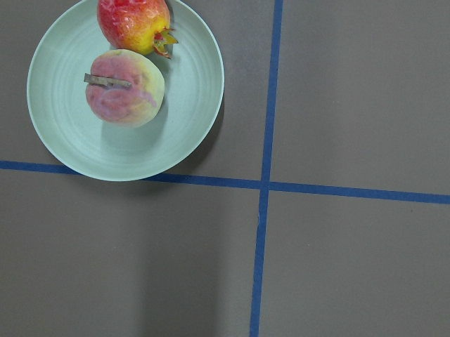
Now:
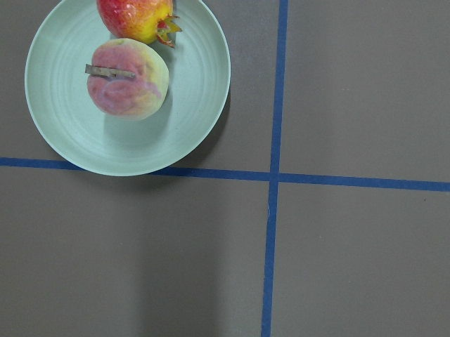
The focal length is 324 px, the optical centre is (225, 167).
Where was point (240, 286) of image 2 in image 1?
[230, 292]
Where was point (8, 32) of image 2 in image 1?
[12, 41]
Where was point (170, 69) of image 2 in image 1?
[166, 79]
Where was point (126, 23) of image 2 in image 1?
[124, 35]
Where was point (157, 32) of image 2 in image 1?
[154, 44]
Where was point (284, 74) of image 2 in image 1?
[276, 85]
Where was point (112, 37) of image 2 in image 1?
[111, 48]
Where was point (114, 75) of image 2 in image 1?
[112, 84]
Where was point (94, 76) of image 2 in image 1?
[92, 85]
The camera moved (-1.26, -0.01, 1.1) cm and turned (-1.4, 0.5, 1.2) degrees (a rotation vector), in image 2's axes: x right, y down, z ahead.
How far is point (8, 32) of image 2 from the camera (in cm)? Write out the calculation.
In image 1: (12, 41)
Lens distortion: small
With the camera's turn undone = (12, 41) rotated by (1.4, -0.5, -1.2) degrees = (3, 36)
Parallax in x = 3 − 8 = -5 px, too small to triangulate
Depth ≈ 39.7 cm
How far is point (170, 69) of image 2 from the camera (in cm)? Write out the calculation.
In image 1: (166, 79)
Lens distortion: small
With the camera's turn undone = (166, 79) rotated by (1.4, -0.5, -1.2) degrees = (161, 72)
Parallax in x = 161 − 170 = -9 px, too small to triangulate
Depth ≈ 38.1 cm
